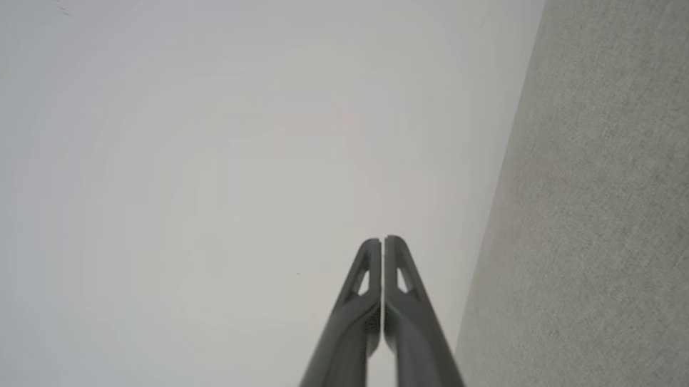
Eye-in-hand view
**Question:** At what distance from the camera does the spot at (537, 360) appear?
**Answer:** 27.6 cm.

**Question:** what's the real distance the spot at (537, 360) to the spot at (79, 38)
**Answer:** 65.3 cm.

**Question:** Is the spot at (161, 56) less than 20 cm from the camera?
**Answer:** No.

